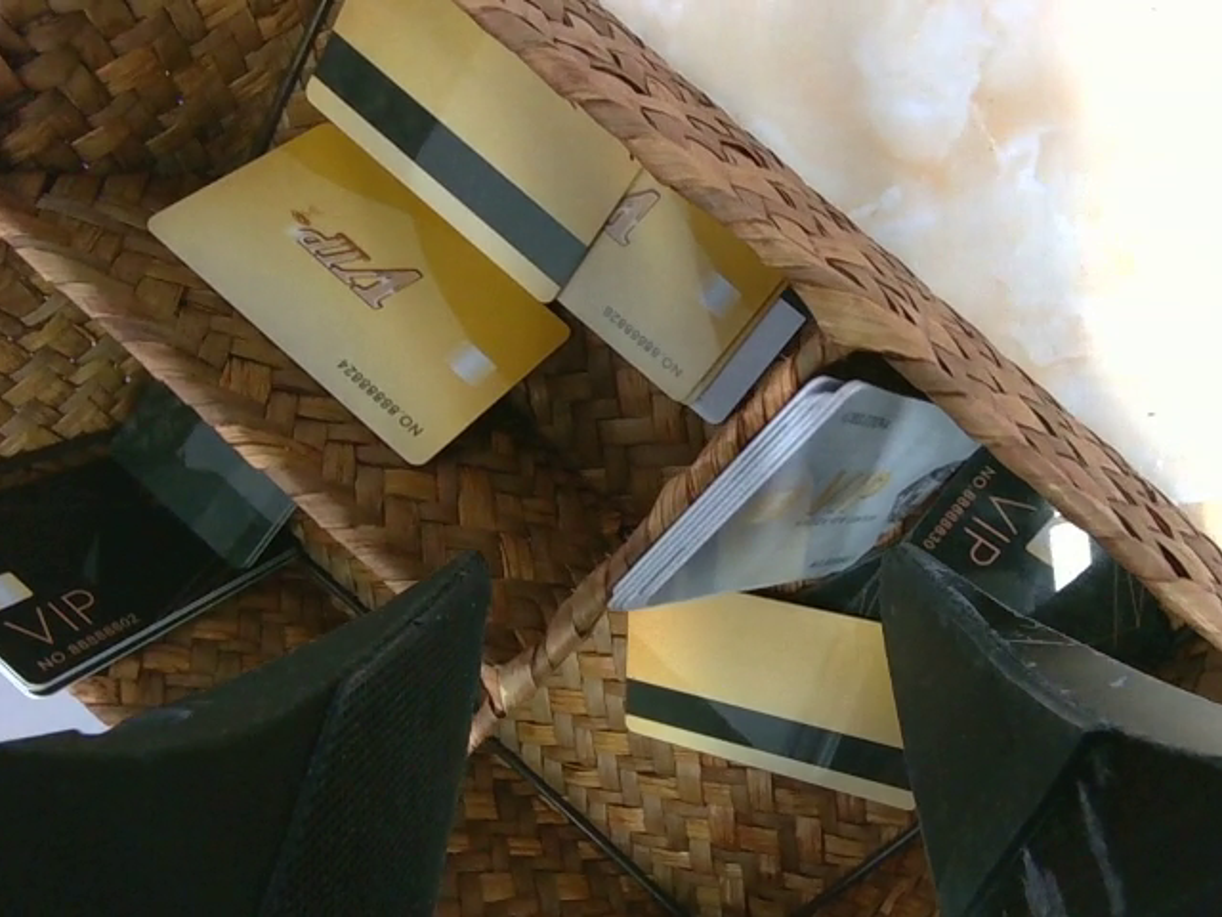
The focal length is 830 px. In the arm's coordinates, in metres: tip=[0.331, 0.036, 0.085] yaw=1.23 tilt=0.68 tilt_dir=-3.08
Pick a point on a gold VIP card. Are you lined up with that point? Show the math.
Gold VIP card: at (352, 276)
Going straight down, the gripper lands at: (689, 565)
Gap right in the picture: about -0.091 m
Gap up in the picture: about 0.050 m
Picture right, in the arm's axes = (cos(yaw), sin(yaw)) = (cos(1.23), sin(1.23)) = (0.334, 0.942)
Picture up, in the arm's axes = (-sin(yaw), cos(yaw)) = (-0.942, 0.334)
Move = gap right * picture right + gap up * picture up = -0.091 * (0.334, 0.942) + 0.050 * (-0.942, 0.334) = (-0.077, -0.069) m
New position = tip + move = (0.331, 0.036) + (-0.077, -0.069) = (0.254, -0.033) m
Length of the move = sqrt((-0.077)^2 + (-0.069)^2) = 0.103 m
Lined up (within 0.02 m)? 0.103 >= 0.02, so no
